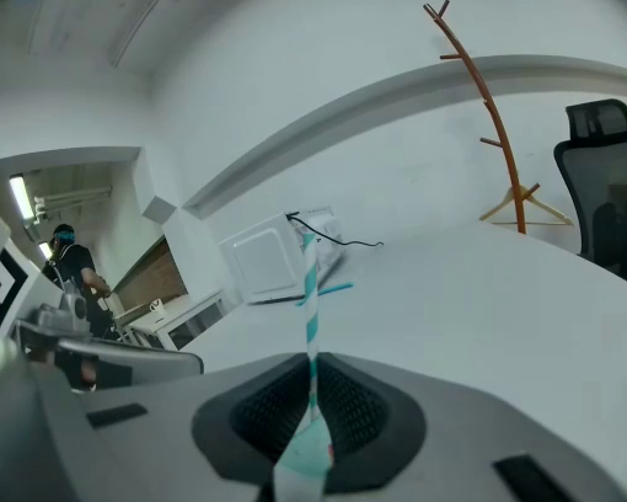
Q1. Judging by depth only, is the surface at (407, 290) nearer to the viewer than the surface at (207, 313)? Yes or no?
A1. Yes

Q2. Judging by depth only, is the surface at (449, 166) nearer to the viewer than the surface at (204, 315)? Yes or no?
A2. Yes

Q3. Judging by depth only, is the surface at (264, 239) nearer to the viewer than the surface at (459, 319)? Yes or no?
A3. No

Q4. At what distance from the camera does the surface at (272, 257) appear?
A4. 0.526 m

